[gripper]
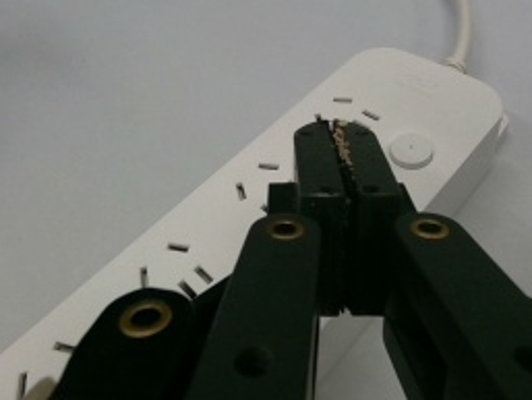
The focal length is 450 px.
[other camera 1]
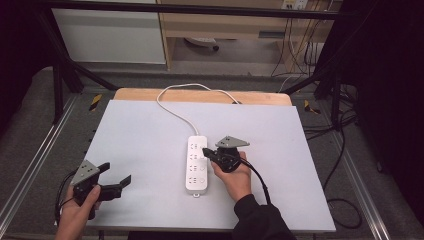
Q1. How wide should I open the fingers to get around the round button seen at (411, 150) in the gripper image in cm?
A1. 1.5 centimeters

